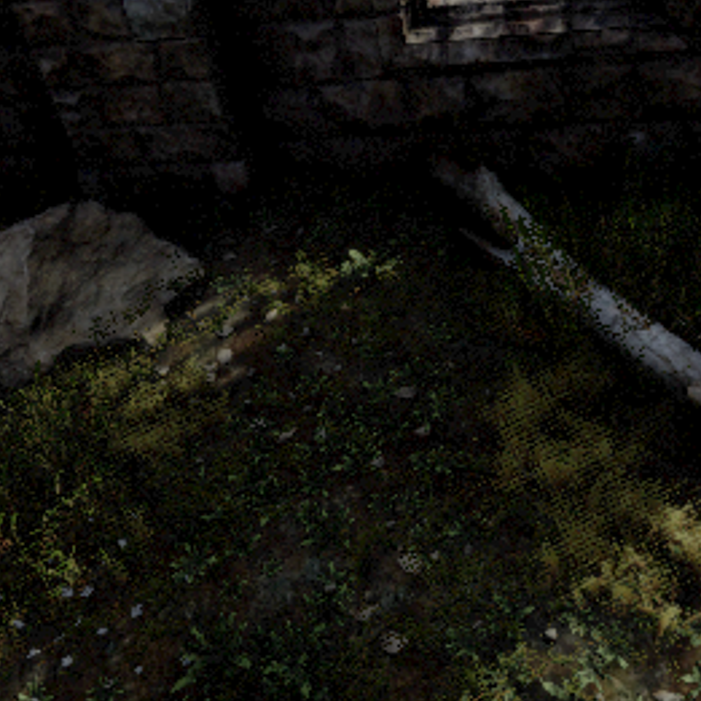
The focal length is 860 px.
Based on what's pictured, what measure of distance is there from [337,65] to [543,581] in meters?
3.79

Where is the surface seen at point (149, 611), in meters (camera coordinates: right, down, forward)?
(-0.96, 1.23, 4.43)

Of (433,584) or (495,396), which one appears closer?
(433,584)

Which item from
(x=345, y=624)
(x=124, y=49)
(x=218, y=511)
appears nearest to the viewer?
(x=345, y=624)

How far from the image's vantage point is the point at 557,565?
401 centimetres

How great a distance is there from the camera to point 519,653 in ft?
12.4

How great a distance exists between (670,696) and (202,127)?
15.2 ft

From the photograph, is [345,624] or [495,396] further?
[495,396]

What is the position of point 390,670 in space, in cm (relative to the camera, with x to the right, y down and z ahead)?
(19, 134, 387)

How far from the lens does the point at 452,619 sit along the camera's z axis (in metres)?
3.92

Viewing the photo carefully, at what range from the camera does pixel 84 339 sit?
5.73 metres

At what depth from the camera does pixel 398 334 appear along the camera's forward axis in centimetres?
528

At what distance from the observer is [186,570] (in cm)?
431

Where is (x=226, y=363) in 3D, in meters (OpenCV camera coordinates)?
(-0.76, 0.05, 5.47)

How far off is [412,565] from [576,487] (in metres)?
0.85

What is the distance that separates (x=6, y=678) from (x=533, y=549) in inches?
100

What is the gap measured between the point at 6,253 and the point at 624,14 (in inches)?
177

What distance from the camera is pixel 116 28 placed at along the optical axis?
18.8 feet

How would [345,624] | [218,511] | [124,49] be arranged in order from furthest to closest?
[124,49] > [218,511] > [345,624]

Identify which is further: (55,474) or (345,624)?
(55,474)

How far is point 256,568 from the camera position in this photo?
4451 millimetres

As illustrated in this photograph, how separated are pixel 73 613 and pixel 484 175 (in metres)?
3.71

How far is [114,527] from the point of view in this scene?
4.82 meters
